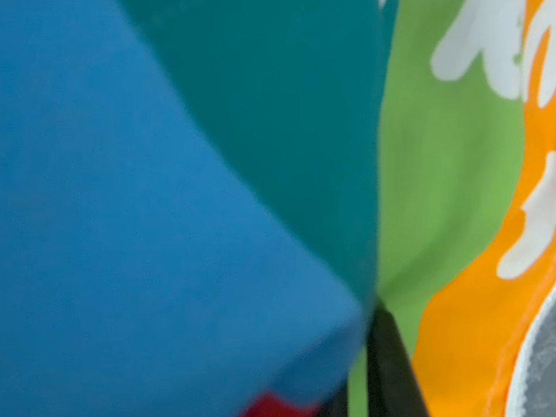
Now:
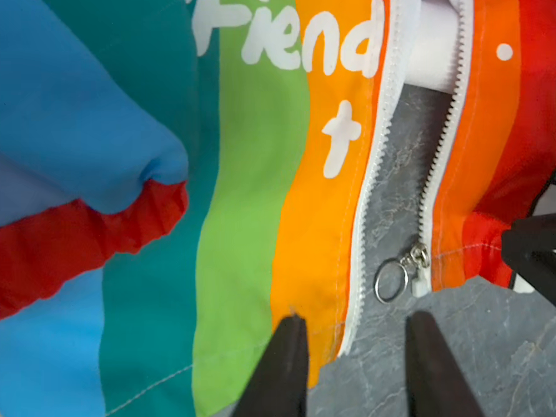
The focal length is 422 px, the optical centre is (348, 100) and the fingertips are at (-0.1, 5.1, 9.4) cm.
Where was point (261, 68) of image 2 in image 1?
[464, 88]
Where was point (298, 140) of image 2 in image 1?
[489, 225]
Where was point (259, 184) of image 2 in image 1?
[409, 278]
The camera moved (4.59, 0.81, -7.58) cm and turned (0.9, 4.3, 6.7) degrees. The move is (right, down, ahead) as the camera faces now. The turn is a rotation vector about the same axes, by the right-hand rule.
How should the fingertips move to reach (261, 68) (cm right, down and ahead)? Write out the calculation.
Match in image 1: (464, 88)
Lens distortion: small
With the camera's turn undone = (464, 88) rotated by (-0.9, -4.3, -6.7) degrees = (429, 83)
Parallax in x = 429 - 261 = 168 px
Pixels from centre = 429 - 348 = 81 px
Depth = (focal length × move right - pixels from centre × move ahead) / parallax = (422 × 4.59 - 81 × (-7.58)) / 168 = (1936.98 - (-613.98)) / 168 = 2550.96 / 168 = 15.2 cm
Right of the camera = (x - centre x) × depth / focal length = (261 - 348) × 15.2 / 422 = -3.1 cm
Down from the camera = (y - centre y) × depth / focal length = (68 - 100) × 15.2 / 422 = -1.2 cm
From the fingertips = (right, down, depth) - fingertips = (-3.1, -1.2, 15.2) - (-0.1, 5.1, 9.4) = (-3.0, -6.3, 5.8) cm
If I closed now, would that point be between the fingertips? no
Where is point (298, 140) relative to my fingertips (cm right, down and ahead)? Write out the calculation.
Match in image 1: (489, 225)
Lens distortion: small
With the camera's turn undone = (489, 225) rotated by (-0.9, -4.3, -6.7) degrees = (469, 214)
Parallax in x = 469 - 298 = 171 px
Pixels from centre = 469 - 348 = 121 px
Depth = (focal length × move right - pixels from centre × move ahead) / parallax = (422 × 4.59 - 121 × (-7.58)) / 171 = (1936.98 - (-917.18)) / 171 = 2854.16 / 171 = 16.7 cm
Right of the camera = (x - centre x) × depth / focal length = (298 - 348) × 16.7 / 422 = -2.0 cm
Down from the camera = (y - centre y) × depth / focal length = (140 - 100) × 16.7 / 422 = 1.6 cm
From the fingertips = (right, down, depth) - fingertips = (-2.0, 1.6, 16.7) - (-0.1, 5.1, 9.4) = (-1.9, -3.5, 7.3) cm
If I closed now, would that point be between the fingertips? no
